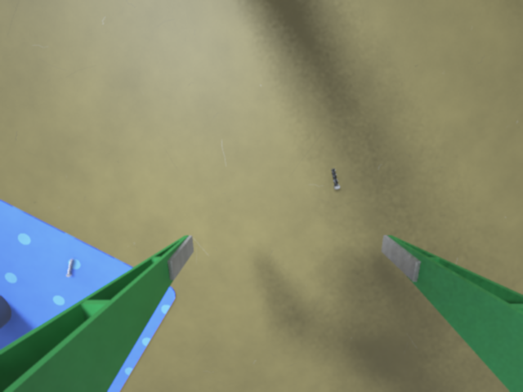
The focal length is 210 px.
How far apart sideways are the gripper tips and the bolt @ (335, 180), and in what direction? Answer in a sentence.

It's 5.3 cm to the right.

How far apart sideways are the gripper tips and the bolt @ (69, 268), and in what direction? Answer in a sentence.

It's 22.6 cm to the left.

How far apart sideways are the gripper tips and the spot at pixel (207, 143), and in what direction? Answer in a sentence.

It's 6.8 cm to the left.

How far apart sideways are the gripper tips and the spot at pixel (9, 43), and in what direction? Answer in a sentence.

It's 23.4 cm to the left.

How far apart sideways are the gripper tips and the spot at pixel (149, 252), and in what direction? Answer in a sentence.

It's 13.9 cm to the left.

Looking through the wrist camera, do I go up or down to face the bolt @ (69, 268) head-on? Answer in a sentence.

Shift down, then it points at the bolt @ (69, 268).

Could you estimate how far the bolt @ (335, 180) is from the camera? Answer in a sentence.

It's roughly 20.1 cm from the lens.

